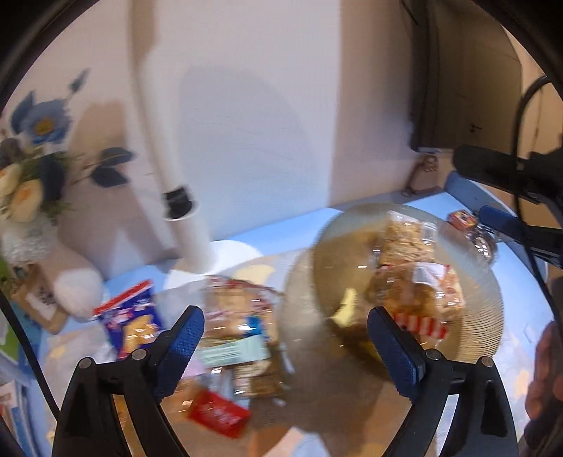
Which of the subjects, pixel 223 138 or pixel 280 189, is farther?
pixel 280 189

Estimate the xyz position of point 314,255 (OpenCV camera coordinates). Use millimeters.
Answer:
(38, 11, 248)

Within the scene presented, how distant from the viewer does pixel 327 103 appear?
0.880ft

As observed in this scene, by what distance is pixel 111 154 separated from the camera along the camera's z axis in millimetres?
183

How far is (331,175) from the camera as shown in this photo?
0.367 meters

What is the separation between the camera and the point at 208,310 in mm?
219

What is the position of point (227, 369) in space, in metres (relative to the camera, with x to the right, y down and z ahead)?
(-0.056, 0.129, 0.195)

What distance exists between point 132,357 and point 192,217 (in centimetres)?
21.4

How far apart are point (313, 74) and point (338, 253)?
254mm

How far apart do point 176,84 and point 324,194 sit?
31.0cm

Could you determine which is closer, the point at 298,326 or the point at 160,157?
the point at 160,157

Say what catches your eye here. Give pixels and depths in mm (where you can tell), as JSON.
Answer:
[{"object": "white lamp post", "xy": [169, 169], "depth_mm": 206}, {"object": "blue biscuit bag", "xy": [132, 322], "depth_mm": 185}, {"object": "red packet", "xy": [218, 413], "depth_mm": 156}, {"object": "amber glass bowl", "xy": [468, 338]}]

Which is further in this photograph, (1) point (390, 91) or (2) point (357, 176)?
(2) point (357, 176)

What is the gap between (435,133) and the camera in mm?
255

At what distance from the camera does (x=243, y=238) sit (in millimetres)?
377

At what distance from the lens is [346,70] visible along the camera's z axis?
23.5 centimetres

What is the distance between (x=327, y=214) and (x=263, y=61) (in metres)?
0.304

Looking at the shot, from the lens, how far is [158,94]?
0.490ft
